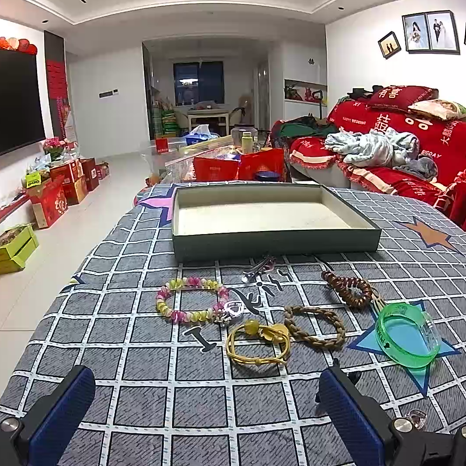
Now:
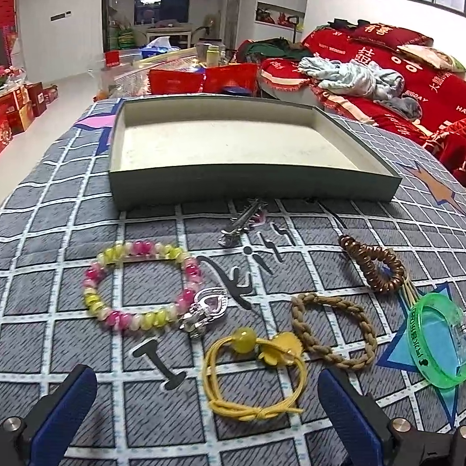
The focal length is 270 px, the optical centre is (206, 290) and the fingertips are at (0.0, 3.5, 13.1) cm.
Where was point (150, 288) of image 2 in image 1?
[198, 302]
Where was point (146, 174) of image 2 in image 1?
[196, 238]
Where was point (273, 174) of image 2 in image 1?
[282, 237]
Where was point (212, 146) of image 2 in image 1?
[243, 220]
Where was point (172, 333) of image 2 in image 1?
[209, 324]
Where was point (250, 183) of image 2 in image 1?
[266, 244]
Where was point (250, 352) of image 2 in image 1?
[256, 334]
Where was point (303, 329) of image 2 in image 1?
[290, 322]
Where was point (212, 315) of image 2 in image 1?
[234, 315]
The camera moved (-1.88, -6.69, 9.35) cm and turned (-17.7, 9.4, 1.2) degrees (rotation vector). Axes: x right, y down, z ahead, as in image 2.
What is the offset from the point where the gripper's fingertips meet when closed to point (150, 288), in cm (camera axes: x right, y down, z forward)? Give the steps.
Same point in image 1: (198, 302)
Lens distortion: small
Without the rotation = (198, 302) rotated by (17.7, -9.4, -1.2) degrees = (151, 217)
Shift in y = 217 - 288 = -71 px
Pixels from centre = 217 - 290 = -73 px
Depth = (focal length * move down - pixels from centre * move ahead) / shift = (270 * (-6.69) - (-73) * 9.35) / (-71) = (-1806.3 - (-682.55)) / (-71) = -1123.75 / (-71) = 15.8 cm
Right of the camera = (x - centre x) * depth / focal length = (150 - 206) * 15.8 / 270 = -3.3 cm
Down from the camera = (y - centre y) * depth / focal length = (288 - 290) * 15.8 / 270 = -0.1 cm
From the fingertips = (right, down, depth) - fingertips = (-3.3, -0.1, 15.8) - (0.0, 3.5, 13.1) = (-3.3, -3.6, 2.7) cm
Between the fingers? no
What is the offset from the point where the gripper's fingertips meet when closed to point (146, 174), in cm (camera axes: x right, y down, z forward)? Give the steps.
Same point in image 1: (196, 238)
Lens distortion: too large to triangulate
Depth by eye ~ 17.6 cm
Right of the camera ~ -4.2 cm
Down from the camera ~ -8.2 cm
From the fingertips = (right, down, depth) - fingertips = (-4.2, -8.2, 17.6) - (0.0, 3.5, 13.1) = (-4.2, -11.7, 4.5) cm
Between the fingers? no
